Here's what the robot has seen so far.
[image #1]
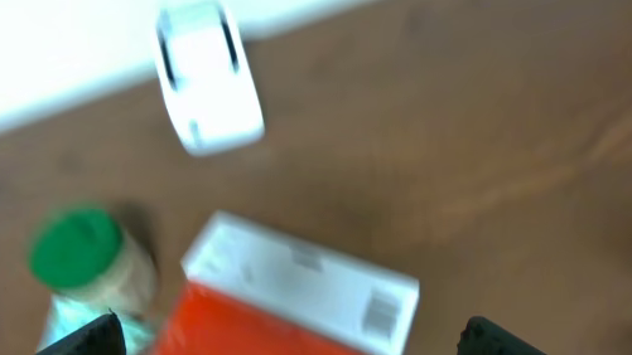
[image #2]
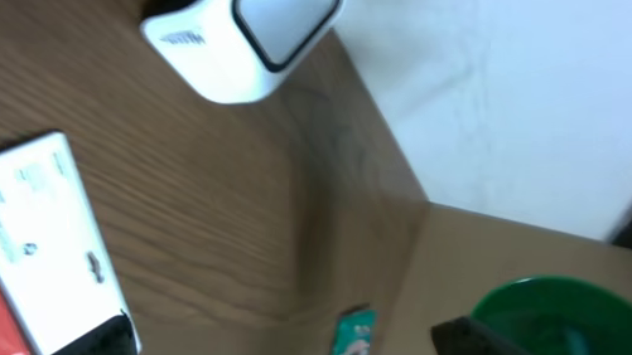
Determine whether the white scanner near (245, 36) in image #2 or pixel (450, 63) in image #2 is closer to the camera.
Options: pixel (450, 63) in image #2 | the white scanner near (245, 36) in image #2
the white scanner near (245, 36) in image #2
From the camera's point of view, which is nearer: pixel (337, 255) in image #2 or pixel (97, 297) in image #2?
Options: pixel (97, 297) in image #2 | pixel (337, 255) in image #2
pixel (97, 297) in image #2
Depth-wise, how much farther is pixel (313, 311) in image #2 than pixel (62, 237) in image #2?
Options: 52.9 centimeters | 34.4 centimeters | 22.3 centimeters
34.4 centimeters
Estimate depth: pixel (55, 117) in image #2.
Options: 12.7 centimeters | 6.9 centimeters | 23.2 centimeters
23.2 centimeters
